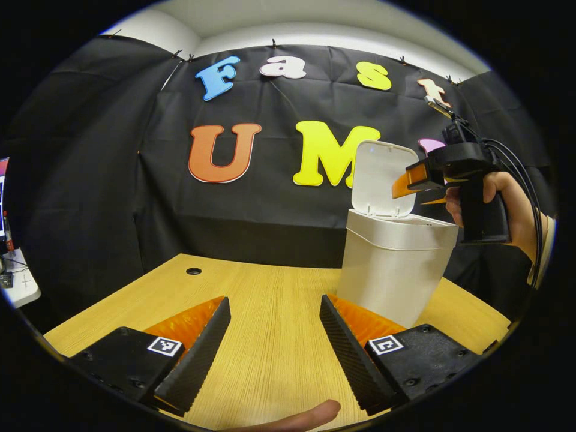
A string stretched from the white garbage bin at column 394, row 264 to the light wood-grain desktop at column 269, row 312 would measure 27.5 cm.
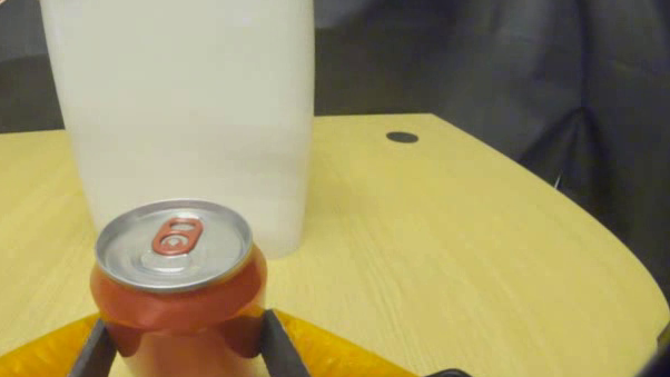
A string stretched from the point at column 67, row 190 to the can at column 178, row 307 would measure 37.1 cm.
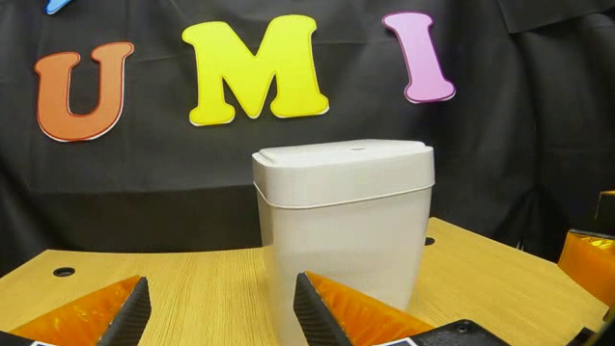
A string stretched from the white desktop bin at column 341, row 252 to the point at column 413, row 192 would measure 9.3 cm.
